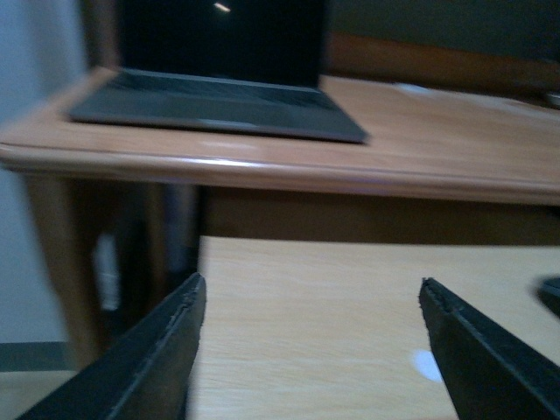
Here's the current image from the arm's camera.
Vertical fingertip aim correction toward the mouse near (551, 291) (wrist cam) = Down.
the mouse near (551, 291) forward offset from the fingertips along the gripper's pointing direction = 17 cm.
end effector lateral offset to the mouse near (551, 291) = 25 cm right.
